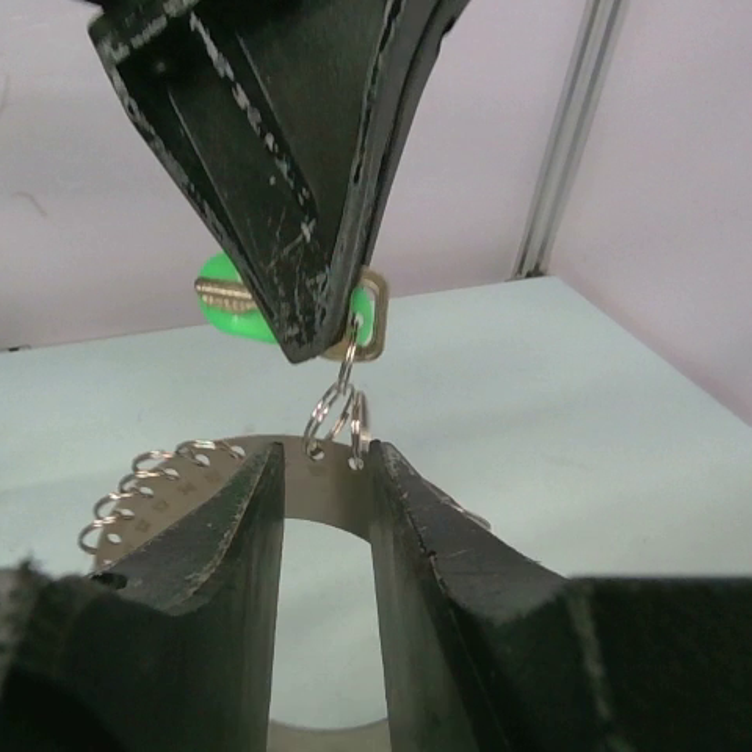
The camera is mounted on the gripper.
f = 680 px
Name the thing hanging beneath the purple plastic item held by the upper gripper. The plastic item is green, not purple; small metal rings hang beneath it.
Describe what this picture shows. Dark, scuffed gripper jaws work around a curved metal plate with holes and small rings along its edge, while another dark jaw above is by a bright green item linked to metal rings, all over a pale table.
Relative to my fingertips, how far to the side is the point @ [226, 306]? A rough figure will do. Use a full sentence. Relative to the jaws, the side-to-side position of the point @ [226, 306] is 26 millimeters left.
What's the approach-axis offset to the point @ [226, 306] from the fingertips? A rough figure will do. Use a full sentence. The fingertips would draw even with the point @ [226, 306] after a forward move of 44 millimeters.
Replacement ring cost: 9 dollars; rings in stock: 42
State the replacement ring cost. 9 dollars
